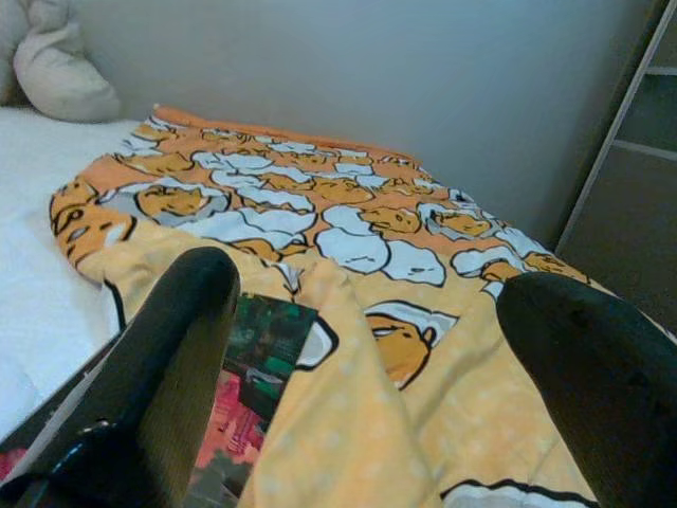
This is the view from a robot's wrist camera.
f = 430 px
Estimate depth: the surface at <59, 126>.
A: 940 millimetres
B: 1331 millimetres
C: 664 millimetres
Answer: A
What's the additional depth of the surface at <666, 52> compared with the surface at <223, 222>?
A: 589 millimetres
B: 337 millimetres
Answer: A
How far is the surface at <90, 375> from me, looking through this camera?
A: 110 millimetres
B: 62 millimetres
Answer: B
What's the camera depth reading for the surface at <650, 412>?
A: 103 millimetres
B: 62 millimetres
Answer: B
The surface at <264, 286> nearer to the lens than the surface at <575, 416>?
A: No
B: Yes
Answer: A
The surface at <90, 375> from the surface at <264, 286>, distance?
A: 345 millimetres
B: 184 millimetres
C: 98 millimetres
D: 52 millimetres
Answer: A
